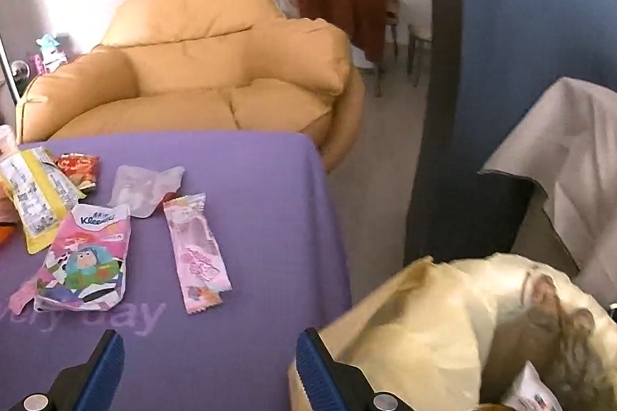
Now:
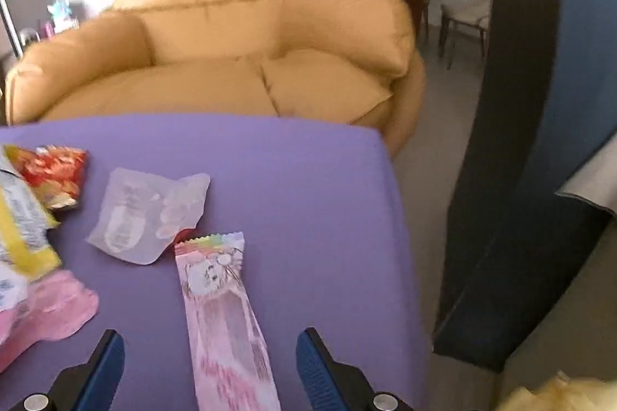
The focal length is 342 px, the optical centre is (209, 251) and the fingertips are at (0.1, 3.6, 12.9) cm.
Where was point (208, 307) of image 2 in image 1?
[183, 228]
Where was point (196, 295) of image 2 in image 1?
[176, 223]
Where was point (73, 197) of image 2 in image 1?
[93, 183]
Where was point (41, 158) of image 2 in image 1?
[67, 159]
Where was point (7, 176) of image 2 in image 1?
[50, 167]
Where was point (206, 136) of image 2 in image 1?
[182, 145]
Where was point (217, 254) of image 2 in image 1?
[188, 204]
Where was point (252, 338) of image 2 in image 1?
[208, 238]
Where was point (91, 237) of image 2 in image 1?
[108, 205]
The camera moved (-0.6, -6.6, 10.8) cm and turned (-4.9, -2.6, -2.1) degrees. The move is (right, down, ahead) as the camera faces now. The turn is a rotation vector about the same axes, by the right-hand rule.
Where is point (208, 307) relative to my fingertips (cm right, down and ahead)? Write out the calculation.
Same point in image 1: (183, 228)
Lens distortion: small
With the camera's turn undone = (183, 228) rotated by (4.9, 2.6, 2.1) degrees = (200, 198)
Parallax in y = 198 - 307 = -109 px
Pixels from centre = 198 - 251 = -53 px
Depth = (focal length * move down - pixels from centre * move ahead) / parallax = (342 * (-6.6) - (-53) * 10.8) / (-109) = (-2257.2 - (-572.4)) / (-109) = -1684.8 / (-109) = 15.5 cm
Right of the camera = (x - centre x) * depth / focal length = (208 - 209) * 15.5 / 342 = 0.0 cm
Down from the camera = (y - centre y) * depth / focal length = (307 - 251) * 15.5 / 342 = 2.5 cm
Offset = (right, down, depth) - fingertips = (0.0, 2.5, 15.5) - (0.1, 3.6, 12.9) = (-0.1, -1.1, 2.6) cm
Between the fingers? no
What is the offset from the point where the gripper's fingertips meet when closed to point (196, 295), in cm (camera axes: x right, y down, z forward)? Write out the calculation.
Same point in image 1: (176, 223)
Lens distortion: small
With the camera's turn undone = (176, 223) rotated by (4.9, 2.6, 2.1) degrees = (193, 192)
Parallax in y = 192 - 295 = -103 px
Pixels from centre = 192 - 251 = -59 px
Depth = (focal length * move down - pixels from centre * move ahead) / parallax = (342 * (-6.6) - (-59) * 10.8) / (-103) = (-2257.2 - (-637.2)) / (-103) = -1620 / (-103) = 15.7 cm
Right of the camera = (x - centre x) * depth / focal length = (196 - 209) * 15.7 / 342 = -0.6 cm
Down from the camera = (y - centre y) * depth / focal length = (295 - 251) * 15.7 / 342 = 2.0 cm
Offset = (right, down, depth) - fingertips = (-0.6, 2.0, 15.7) - (0.1, 3.6, 12.9) = (-0.7, -1.6, 2.8) cm
Between the fingers? no
